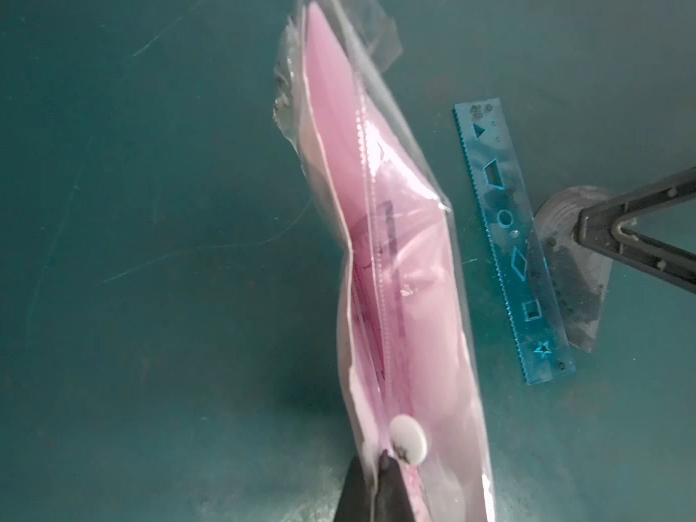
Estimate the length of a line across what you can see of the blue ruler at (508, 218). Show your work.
Physical size ≈ 15.8 cm
Opposite edges: (477, 101), (551, 378)
Size in pixels = √((551 − 477)² + (378 − 101)²) = 287 px
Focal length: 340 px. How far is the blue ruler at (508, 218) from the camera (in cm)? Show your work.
Depth = focal length × physical size / size in pixels = 340 × 15.8 / 287 = 18.7 cm
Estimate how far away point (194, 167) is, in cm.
16.7
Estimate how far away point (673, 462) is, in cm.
19.4
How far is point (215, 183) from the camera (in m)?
0.17
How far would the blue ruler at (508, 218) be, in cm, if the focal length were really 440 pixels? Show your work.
Depth = focal length × physical size / size in pixels = 440 × 15.8 / 287 = 24.2 cm
